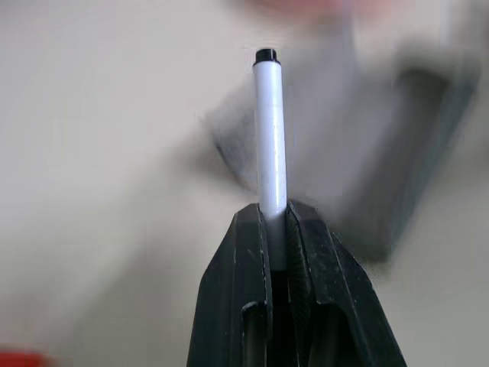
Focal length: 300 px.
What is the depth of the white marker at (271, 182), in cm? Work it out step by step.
True span: about 6.6 cm
Endpoints: (266, 49), (275, 269)
Span in the image = sqrt((275 - 266)^2 + (269 - 49)^2) = 220 px
Depth = focal length * true span / span in the image = 300 * 6.6 / 220 = 9.0 cm
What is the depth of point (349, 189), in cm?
16.9
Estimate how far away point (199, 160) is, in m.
0.175
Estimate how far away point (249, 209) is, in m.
0.091
